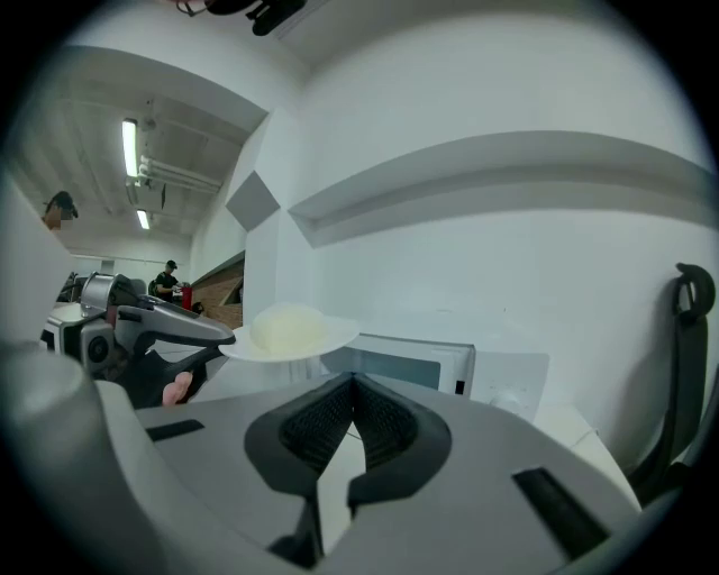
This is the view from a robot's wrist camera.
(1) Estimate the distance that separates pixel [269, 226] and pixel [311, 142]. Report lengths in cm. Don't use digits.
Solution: forty-four centimetres
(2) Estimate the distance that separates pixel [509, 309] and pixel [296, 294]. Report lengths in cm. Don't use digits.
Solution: seventy-six centimetres
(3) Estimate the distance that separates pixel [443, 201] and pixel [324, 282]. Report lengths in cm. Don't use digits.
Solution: fifty-six centimetres
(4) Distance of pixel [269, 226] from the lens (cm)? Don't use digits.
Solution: seventy-one centimetres
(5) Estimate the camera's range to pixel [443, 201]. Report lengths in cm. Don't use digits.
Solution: forty-eight centimetres
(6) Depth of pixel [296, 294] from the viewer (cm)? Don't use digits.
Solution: seventy-one centimetres
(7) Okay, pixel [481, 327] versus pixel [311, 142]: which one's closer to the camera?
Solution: pixel [481, 327]
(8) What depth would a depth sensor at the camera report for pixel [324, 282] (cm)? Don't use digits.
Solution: seventy-five centimetres
